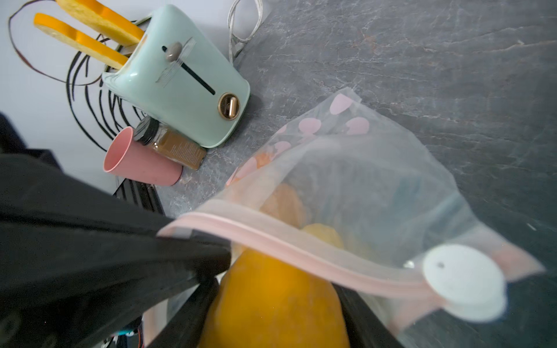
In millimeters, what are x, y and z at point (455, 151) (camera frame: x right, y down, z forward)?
(168, -18, 180)

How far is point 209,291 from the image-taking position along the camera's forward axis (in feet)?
0.27

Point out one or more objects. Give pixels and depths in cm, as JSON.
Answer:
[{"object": "pink cup", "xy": [139, 162], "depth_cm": 31.2}, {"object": "brown jar", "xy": [171, 145], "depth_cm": 31.5}]

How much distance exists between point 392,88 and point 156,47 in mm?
281

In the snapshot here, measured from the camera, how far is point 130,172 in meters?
0.32

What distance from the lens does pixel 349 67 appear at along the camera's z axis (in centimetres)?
27.3

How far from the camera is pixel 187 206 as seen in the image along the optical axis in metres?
0.34

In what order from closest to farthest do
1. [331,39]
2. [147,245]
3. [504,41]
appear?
[147,245] → [504,41] → [331,39]

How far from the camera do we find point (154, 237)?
0.07 meters

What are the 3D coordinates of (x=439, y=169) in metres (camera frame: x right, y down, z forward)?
(0.154, -0.003, 0.180)

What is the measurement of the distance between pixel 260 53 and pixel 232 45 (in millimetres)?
89

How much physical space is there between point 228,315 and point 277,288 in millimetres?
18

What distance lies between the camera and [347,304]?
0.07 metres

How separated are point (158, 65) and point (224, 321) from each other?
0.857 ft

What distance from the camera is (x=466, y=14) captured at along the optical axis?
21.8cm

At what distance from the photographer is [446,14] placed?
23.0 centimetres

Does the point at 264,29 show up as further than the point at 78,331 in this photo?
Yes

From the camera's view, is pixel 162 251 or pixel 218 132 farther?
pixel 218 132
